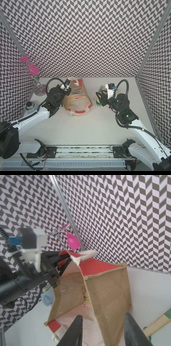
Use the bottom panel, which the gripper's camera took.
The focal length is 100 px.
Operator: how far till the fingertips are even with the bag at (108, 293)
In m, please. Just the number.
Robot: 0.127
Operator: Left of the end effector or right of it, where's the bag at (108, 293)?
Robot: right
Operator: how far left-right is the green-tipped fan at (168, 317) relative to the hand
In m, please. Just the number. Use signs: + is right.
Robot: 0.265
